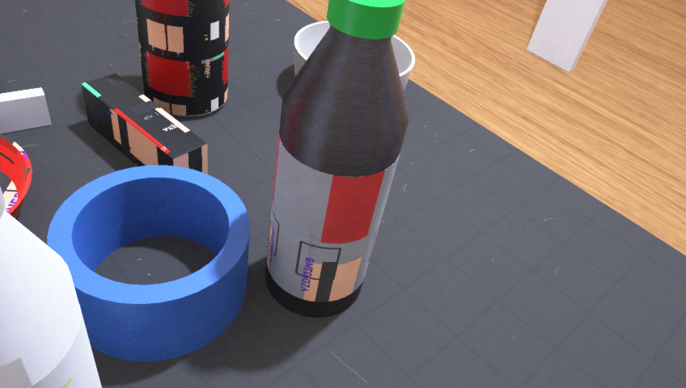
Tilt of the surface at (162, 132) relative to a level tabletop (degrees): 0
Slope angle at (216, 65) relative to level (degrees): 90
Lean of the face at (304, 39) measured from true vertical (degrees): 5
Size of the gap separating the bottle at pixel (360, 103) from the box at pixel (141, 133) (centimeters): 7.7
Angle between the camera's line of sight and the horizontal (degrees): 41
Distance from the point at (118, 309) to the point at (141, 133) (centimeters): 14.4
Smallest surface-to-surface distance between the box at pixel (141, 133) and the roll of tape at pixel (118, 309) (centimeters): 2.2
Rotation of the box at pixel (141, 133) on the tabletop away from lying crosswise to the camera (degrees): 41
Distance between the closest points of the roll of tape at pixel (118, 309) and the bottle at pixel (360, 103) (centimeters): 1.1
